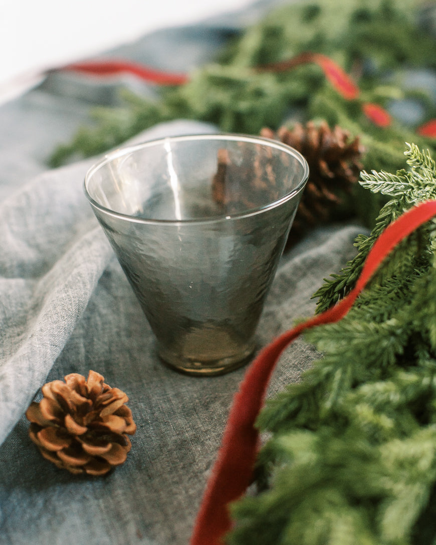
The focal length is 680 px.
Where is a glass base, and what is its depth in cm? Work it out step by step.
Position in the image: (207, 364)
Endpoints: (164, 363), (247, 362)
Apparent size = sqrt((247 - 164)^2 + (363 - 362)^2) = 83 px
True size ≈ 3.7 cm
Distance = focal length * true size / apparent size = 680 * 3.7 / 83 = 30.3 cm
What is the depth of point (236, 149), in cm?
32.3
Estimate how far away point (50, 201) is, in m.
0.359
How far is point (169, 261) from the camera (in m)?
0.270
